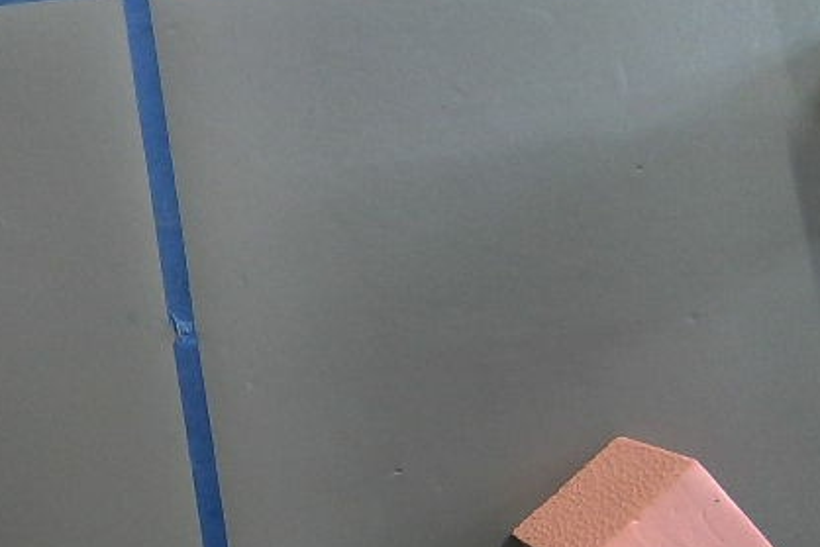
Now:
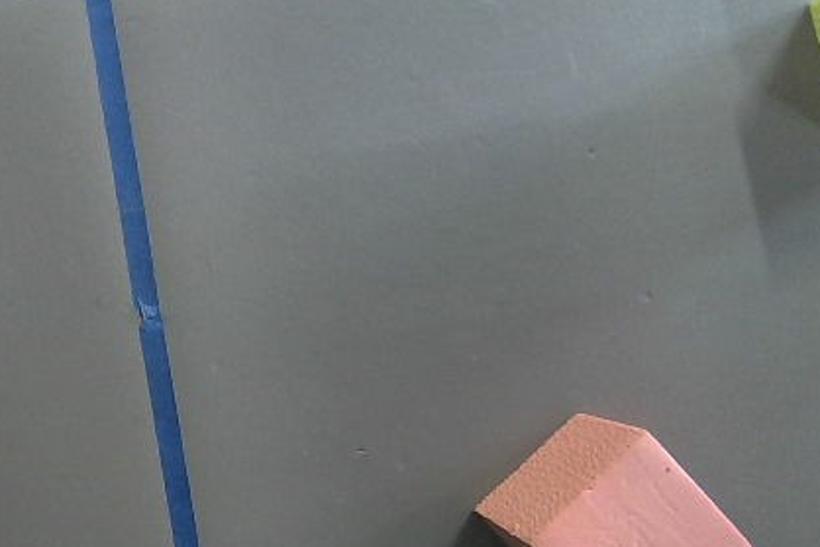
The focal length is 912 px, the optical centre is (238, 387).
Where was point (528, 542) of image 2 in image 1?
out of view
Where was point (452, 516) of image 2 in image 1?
[489, 539]
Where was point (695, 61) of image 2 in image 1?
[747, 77]
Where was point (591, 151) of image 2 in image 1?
[639, 168]
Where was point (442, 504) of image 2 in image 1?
[479, 527]
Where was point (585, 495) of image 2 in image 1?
[632, 525]
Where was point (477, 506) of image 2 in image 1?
[515, 530]
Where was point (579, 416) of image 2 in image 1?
[621, 440]
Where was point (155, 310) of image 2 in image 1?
[190, 326]
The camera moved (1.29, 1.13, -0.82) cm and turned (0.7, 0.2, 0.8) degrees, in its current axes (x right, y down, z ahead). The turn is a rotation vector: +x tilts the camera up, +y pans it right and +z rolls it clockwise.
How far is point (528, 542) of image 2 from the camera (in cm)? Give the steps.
In image 1: out of view, so can't triangulate
Depth by eye: about 32.3 cm
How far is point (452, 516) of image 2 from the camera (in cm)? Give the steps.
In image 1: (489, 539)
Lens distortion: small
Without the rotation = (489, 539) rotated by (-0.7, -0.2, -0.8) degrees = (488, 547)
Disparity in x = 488 - 452 = 36 px
Pixels from centre = 488 - 238 = 250 px
Depth = (focal length * move right - pixels from centre * move ahead) / disparity = (912 * 1.29 - 250 * (-0.82)) / 36 = (1176.48 - (-205)) / 36 = 1381.48 / 36 = 38.4 cm
